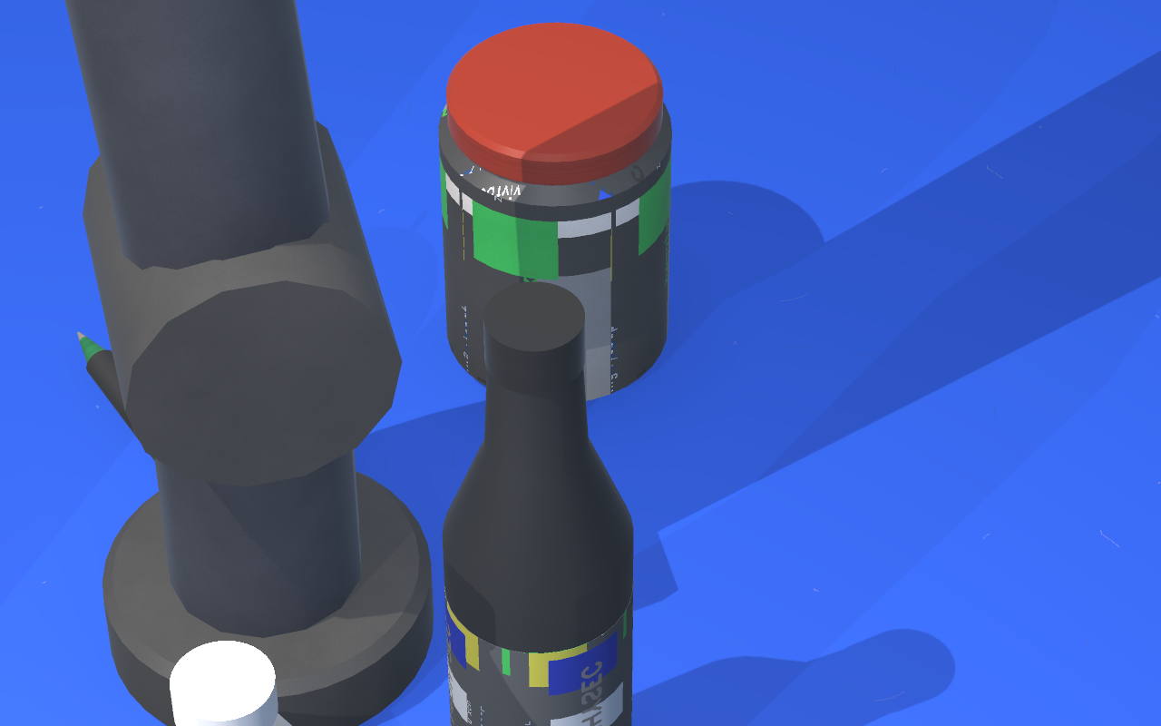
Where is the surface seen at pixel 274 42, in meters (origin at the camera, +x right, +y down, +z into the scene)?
(-0.091, -0.095, 1.010)

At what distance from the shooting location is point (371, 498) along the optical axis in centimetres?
122.2

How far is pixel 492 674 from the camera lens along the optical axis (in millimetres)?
1077

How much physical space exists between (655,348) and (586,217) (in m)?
0.092

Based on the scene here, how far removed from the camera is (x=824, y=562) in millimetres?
1247

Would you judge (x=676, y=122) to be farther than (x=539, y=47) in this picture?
Yes

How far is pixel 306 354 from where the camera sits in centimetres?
106.8

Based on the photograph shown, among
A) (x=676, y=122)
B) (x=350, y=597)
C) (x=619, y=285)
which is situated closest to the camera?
(x=350, y=597)

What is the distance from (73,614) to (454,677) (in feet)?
0.636

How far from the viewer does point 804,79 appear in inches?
56.92

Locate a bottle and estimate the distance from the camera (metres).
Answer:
(538, 536), 1.038 metres

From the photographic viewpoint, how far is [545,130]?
4.027 feet

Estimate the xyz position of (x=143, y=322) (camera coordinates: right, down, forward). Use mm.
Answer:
(-135, -12, 1056)

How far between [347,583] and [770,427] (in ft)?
0.645

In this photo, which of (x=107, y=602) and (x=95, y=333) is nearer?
(x=107, y=602)

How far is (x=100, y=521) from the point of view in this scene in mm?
1263

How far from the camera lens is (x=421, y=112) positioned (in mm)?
1431

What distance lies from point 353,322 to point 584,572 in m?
0.107
